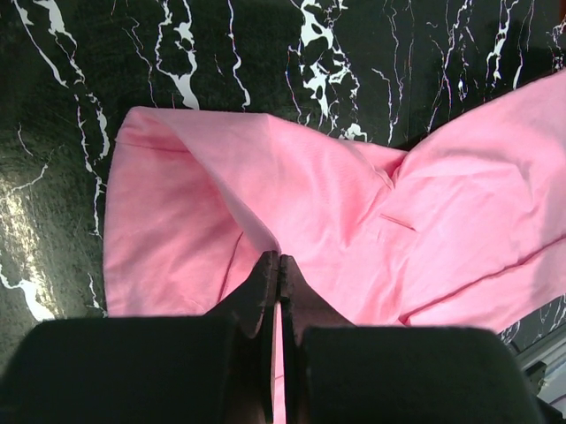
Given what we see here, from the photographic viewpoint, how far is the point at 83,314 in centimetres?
21.6

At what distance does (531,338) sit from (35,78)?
0.724 m

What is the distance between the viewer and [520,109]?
1.233ft

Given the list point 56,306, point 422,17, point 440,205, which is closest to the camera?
point 56,306

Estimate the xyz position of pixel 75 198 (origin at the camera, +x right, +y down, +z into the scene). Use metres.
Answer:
(-0.120, -0.010, 0.197)

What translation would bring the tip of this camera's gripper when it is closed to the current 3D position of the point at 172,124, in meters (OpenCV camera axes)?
(-0.064, -0.073, 0.053)

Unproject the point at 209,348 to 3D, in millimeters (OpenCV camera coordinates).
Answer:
(-7, 13, 34)

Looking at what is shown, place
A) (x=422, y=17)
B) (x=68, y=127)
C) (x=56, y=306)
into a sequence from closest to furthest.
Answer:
(x=68, y=127) < (x=56, y=306) < (x=422, y=17)

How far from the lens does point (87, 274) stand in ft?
0.691

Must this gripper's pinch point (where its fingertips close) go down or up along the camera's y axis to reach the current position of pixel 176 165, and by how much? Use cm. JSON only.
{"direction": "up", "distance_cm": 5.0}

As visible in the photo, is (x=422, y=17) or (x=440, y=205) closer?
(x=422, y=17)

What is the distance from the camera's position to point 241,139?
227 mm

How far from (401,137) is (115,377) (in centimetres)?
31.4

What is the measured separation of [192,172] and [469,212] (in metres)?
0.313

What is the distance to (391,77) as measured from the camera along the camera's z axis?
0.284 m

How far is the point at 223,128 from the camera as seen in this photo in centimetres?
22.1

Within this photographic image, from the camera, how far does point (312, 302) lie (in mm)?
88

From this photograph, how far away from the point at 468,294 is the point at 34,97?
457 millimetres

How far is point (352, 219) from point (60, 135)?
8.38 inches

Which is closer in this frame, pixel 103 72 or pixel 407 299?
pixel 103 72

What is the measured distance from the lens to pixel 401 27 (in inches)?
10.88

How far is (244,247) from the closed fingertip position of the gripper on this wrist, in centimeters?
10.7

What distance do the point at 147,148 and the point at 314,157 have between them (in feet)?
0.382

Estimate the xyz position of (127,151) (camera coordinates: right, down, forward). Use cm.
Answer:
(-9.1, -3.7, 19.9)

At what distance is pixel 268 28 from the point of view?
225mm

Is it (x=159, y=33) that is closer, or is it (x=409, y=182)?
(x=159, y=33)

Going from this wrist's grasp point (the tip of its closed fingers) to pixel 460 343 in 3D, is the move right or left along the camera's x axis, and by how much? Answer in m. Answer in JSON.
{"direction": "right", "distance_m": 0.018}
